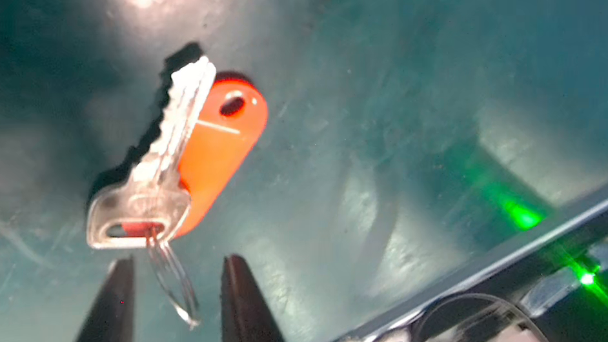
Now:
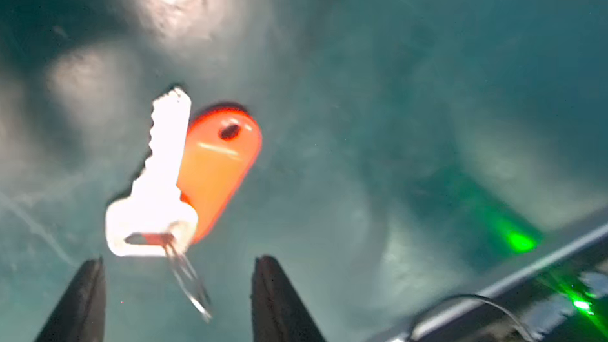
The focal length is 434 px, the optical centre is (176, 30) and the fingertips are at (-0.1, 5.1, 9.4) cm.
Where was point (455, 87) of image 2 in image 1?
[481, 49]
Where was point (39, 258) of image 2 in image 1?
[0, 258]
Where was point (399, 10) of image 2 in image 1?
out of view
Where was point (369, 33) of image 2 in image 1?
out of view
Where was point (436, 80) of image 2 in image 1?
[462, 41]
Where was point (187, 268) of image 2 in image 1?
[171, 261]
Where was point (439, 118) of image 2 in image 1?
[460, 85]
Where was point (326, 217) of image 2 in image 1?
[331, 198]
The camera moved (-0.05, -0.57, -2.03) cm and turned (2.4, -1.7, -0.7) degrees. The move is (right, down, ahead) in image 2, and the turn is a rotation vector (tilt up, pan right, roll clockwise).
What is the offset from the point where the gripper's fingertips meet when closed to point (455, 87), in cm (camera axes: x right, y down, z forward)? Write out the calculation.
Same point in image 1: (481, 49)
Lens distortion: small
Corrected for the turn = (481, 49) rotated by (-2.4, 1.7, 0.7) degrees = (501, 72)
Disparity in x = 501 - 455 = 46 px
Pixels from centre = 501 - 176 = 325 px
Depth = (focal length * move right - pixels from centre * move ahead) / disparity = (434 * (-0.05) - 325 * (-2.03)) / 46 = (-21.7 - (-659.75)) / 46 = 638.05 / 46 = 13.9 cm
Right of the camera = (x - centre x) * depth / focal length = (455 - 176) * 13.9 / 434 = 8.9 cm
Down from the camera = (y - centre y) * depth / focal length = (87 - 30) * 13.9 / 434 = 1.8 cm
From the fingertips = (right, down, depth) - fingertips = (8.9, 1.8, 13.9) - (-0.1, 5.1, 9.4) = (9.0, -3.3, 4.5) cm
Between the fingers? no
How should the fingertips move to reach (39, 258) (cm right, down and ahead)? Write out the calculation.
Same point in image 1: (0, 258)
Lens distortion: small
Corrected for the turn = (0, 258) rotated by (-2.4, 1.7, 0.7) degrees = (8, 277)
Disparity in x = 8 - 39 = -31 px
Pixels from centre = 8 - 176 = -168 px
Depth = (focal length * move right - pixels from centre * move ahead) / disparity = (434 * (-0.05) - (-168) * (-2.03)) / (-31) = (-21.7 - 341.04) / (-31) = -362.74 / (-31) = 11.7 cm
Right of the camera: about -3.7 cm
Down from the camera: about 5.7 cm
From the fingertips = (right, down, depth) - fingertips = (-3.7, 5.7, 11.7) - (-0.1, 5.1, 9.4) = (-3.6, 0.6, 2.3) cm
Between the fingers? no
